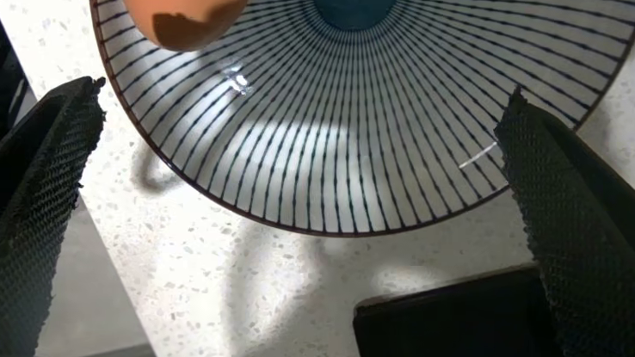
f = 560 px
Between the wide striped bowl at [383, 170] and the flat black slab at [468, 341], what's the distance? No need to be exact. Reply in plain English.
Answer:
The segment joining the wide striped bowl at [383, 170] and the flat black slab at [468, 341] has a length of 11 cm.
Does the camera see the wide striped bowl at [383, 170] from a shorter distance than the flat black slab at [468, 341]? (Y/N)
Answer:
Y
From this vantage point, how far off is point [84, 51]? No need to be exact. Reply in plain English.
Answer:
The picture puts point [84, 51] at a depth of 20 cm.
